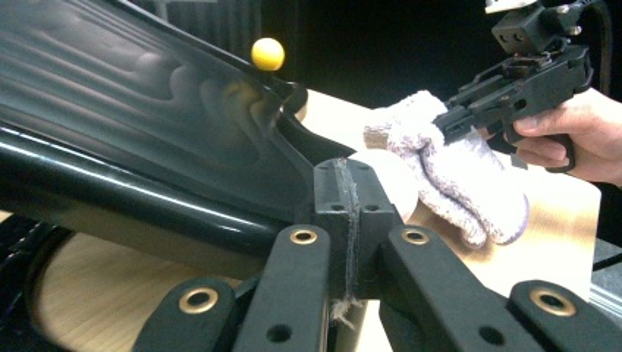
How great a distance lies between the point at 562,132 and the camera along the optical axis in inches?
9.93

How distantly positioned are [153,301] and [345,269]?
183 mm

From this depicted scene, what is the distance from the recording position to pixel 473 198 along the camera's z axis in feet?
0.847

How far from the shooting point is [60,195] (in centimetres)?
11.5

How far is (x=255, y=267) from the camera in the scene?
0.394 feet

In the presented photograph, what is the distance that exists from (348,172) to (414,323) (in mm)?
61

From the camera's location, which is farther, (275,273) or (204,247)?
(204,247)

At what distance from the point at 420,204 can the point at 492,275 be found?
96mm

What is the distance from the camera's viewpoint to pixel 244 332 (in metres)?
0.048

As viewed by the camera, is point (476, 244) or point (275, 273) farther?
point (476, 244)

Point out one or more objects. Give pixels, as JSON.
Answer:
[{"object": "pale ball", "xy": [396, 179]}]

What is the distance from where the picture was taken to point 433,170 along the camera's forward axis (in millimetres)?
257

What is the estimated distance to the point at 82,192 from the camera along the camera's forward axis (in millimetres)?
116

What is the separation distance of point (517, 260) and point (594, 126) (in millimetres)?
124

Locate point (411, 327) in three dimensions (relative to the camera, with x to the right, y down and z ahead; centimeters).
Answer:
(2.1, 3.1, 6.4)

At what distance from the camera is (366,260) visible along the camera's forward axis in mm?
85

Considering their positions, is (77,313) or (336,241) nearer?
(336,241)

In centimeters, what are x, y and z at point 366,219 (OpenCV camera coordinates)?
(1.5, 1.1, 8.2)
